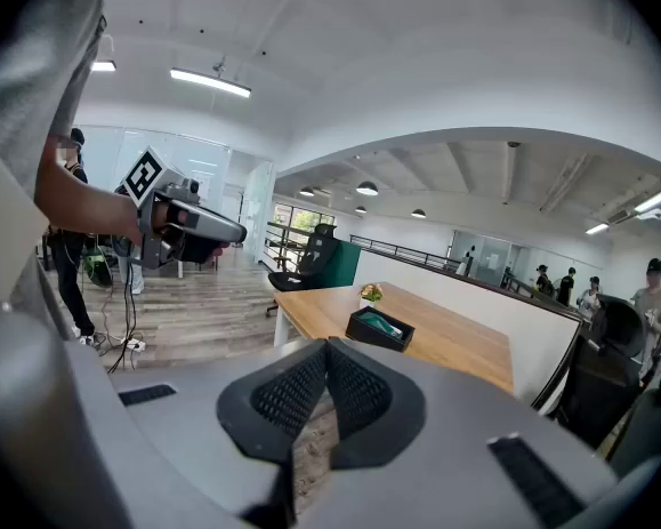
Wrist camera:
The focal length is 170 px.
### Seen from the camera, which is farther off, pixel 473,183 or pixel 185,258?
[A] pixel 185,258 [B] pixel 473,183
[B]

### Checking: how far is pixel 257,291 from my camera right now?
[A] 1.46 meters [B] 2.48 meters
[B]

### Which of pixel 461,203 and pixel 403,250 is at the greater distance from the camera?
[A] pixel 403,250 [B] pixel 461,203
[A]

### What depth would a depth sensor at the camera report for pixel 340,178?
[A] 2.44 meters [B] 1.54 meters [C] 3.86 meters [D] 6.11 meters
[D]

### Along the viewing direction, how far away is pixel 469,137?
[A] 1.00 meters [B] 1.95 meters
[A]

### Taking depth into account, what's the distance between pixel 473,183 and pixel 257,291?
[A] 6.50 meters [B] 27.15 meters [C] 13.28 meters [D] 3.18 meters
[A]

